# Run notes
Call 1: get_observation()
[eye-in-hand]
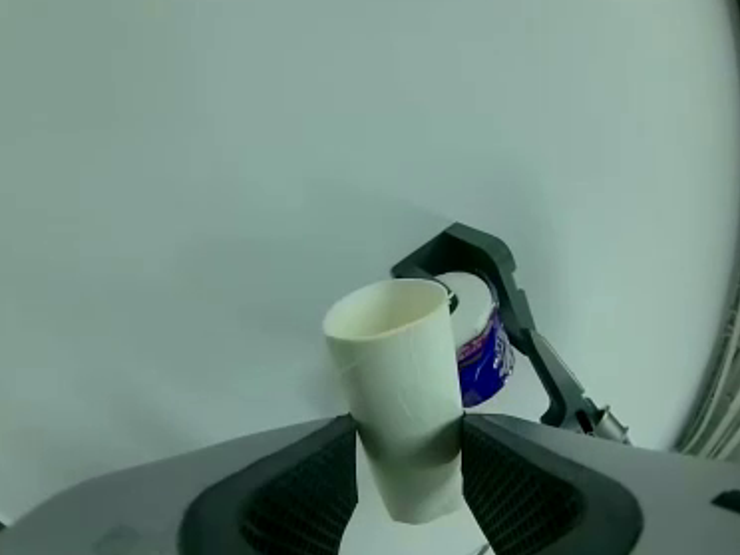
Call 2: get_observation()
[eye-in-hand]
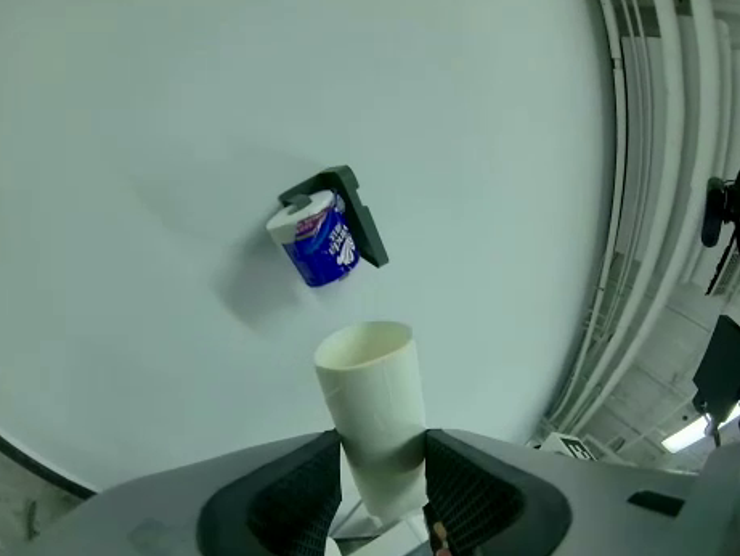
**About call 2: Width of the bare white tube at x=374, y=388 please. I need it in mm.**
Roughly 36 mm.

